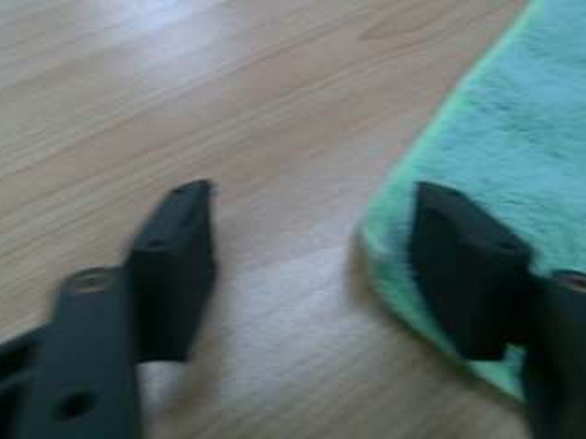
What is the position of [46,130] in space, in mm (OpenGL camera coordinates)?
(-79, 28, -125)

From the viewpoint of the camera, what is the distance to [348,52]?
0.480ft

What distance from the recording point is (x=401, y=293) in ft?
0.331

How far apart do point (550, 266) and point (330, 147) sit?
68 millimetres

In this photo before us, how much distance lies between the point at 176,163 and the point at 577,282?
10.4 centimetres

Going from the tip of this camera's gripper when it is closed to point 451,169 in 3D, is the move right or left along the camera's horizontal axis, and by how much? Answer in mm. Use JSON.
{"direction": "right", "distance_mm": 34}

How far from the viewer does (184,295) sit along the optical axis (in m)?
0.072

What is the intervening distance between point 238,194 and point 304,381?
0.178ft

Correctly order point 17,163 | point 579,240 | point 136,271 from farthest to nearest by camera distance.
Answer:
1. point 17,163
2. point 579,240
3. point 136,271

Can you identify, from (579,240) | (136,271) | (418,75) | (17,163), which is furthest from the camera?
(418,75)

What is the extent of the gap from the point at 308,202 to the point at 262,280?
27mm

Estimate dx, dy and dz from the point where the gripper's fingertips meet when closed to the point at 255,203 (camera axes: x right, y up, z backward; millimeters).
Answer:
(-19, 7, -4)

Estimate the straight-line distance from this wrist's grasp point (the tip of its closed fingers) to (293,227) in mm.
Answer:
8

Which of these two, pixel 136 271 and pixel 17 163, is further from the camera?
pixel 17 163

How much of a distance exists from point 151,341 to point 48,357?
0.020m

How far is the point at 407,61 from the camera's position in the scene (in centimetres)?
14.5

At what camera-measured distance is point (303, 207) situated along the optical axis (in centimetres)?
11.6

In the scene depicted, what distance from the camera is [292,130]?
5.06 inches

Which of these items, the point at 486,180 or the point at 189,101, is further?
the point at 189,101

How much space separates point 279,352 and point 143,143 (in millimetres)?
76

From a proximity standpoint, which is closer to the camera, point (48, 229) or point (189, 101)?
point (48, 229)

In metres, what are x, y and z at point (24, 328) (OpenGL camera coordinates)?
(-0.067, -0.027, -0.097)

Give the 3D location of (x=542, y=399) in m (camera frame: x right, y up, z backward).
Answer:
(0.040, -0.029, -0.063)

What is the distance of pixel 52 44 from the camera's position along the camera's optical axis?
0.143m

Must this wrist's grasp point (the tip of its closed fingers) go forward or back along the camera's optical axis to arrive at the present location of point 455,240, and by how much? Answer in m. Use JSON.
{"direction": "back", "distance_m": 0.037}

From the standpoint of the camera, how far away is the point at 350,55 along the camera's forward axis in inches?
5.73

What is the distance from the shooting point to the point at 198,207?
3.33 inches
